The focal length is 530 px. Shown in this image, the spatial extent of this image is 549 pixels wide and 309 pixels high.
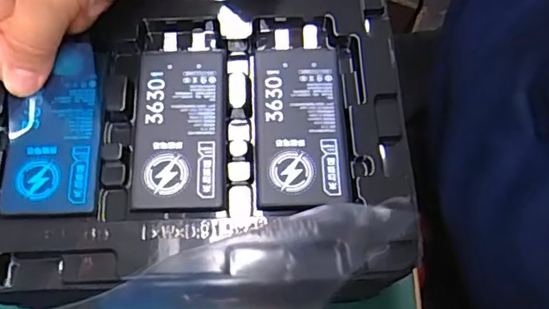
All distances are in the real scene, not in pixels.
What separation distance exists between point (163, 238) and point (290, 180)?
0.207 feet

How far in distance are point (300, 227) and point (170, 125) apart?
0.265 feet

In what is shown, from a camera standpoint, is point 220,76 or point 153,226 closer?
point 153,226

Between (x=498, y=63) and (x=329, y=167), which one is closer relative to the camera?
(x=329, y=167)

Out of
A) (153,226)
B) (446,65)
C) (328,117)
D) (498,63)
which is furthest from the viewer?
(446,65)

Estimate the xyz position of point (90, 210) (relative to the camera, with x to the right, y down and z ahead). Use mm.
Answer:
(-85, 26, 243)

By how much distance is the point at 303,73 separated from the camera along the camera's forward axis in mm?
268

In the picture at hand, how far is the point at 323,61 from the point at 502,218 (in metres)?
0.12

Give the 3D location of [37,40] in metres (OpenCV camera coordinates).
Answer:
(-0.102, -0.049, 0.228)

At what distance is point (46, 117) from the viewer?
0.26 metres

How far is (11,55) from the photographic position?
0.764ft

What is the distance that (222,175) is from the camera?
24.9 centimetres

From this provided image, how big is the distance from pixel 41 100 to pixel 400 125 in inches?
6.94

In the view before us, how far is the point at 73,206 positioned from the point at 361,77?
15.2 cm

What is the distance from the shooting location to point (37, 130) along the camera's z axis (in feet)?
0.83

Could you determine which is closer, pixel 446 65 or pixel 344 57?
pixel 344 57

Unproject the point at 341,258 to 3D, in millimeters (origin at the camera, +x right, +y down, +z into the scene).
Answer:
(30, 47, 240)

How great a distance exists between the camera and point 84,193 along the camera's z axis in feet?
0.80

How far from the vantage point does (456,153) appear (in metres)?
0.32

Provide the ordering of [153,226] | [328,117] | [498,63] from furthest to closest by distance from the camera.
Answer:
[498,63]
[328,117]
[153,226]

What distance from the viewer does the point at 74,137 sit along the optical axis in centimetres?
25.4

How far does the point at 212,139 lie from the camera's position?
255mm

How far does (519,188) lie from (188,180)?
6.70 inches
